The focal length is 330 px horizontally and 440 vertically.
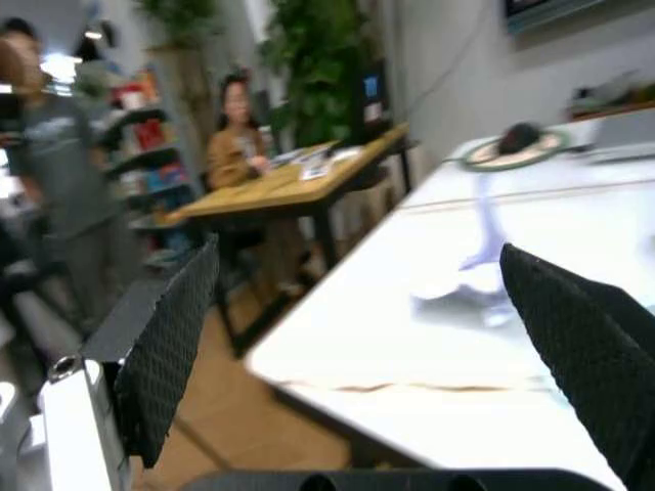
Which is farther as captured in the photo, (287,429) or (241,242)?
(241,242)

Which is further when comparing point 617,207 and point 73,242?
point 73,242

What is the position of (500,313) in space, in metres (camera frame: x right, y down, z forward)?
(0.178, 0.051, 0.339)

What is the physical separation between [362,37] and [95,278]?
220.6 centimetres

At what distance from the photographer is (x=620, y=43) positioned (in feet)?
6.006

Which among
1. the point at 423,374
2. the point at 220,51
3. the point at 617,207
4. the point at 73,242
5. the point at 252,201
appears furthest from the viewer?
the point at 220,51

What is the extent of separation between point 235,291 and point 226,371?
34.16 inches

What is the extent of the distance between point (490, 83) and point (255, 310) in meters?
2.037

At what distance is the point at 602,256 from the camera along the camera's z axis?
0.364 metres

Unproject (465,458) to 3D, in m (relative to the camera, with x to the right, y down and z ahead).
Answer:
(0.101, 0.117, 0.242)

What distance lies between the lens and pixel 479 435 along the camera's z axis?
0.826 ft

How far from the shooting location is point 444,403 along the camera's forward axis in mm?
283

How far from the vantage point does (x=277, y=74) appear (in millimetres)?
2752

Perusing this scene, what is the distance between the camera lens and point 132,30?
3585 millimetres

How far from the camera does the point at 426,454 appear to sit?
25.6cm

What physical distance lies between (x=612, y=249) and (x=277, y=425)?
4.524 ft

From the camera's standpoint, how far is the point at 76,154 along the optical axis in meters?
1.948

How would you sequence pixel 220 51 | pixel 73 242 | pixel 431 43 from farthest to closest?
pixel 220 51, pixel 431 43, pixel 73 242

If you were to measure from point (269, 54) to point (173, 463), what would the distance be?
89.01 inches

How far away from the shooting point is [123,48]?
3702mm

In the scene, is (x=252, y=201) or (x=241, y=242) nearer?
(x=252, y=201)

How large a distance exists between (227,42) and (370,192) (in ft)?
7.088

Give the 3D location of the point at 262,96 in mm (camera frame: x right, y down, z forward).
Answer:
(-601, -1052, 3097)
